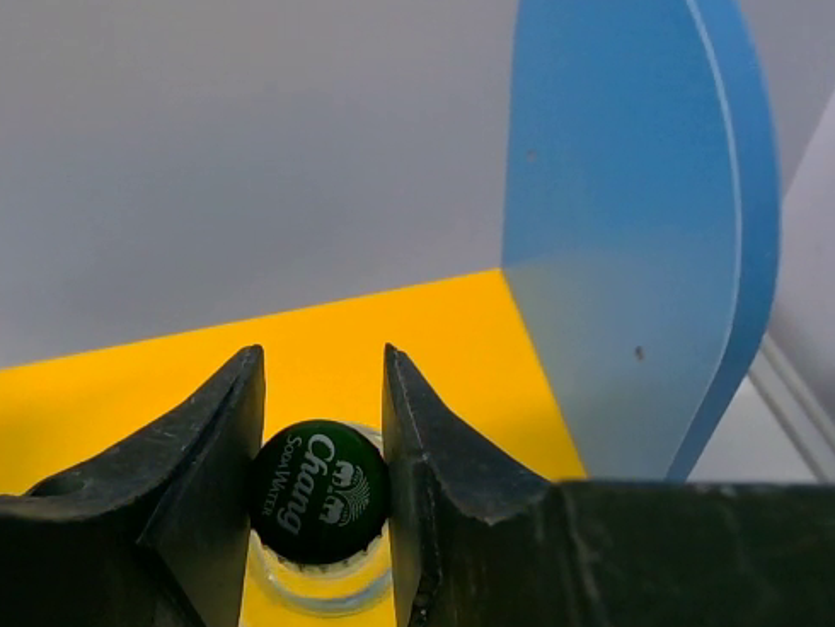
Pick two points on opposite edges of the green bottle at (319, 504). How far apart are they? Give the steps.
Real span ≈ 2.4 cm
Edge pixels: (319, 421), (319, 564)
Span in the image = 564 - 421 = 143 px
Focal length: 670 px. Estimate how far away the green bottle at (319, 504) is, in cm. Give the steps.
Depth = focal length · real span / span in the image = 670 · 2.4 / 143 = 11.2 cm
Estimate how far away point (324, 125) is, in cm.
54.9
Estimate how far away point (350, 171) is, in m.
0.588
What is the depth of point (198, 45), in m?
0.483
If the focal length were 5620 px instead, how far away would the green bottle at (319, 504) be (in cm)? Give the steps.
Depth = focal length · real span / span in the image = 5620 · 2.4 / 143 = 94.3 cm
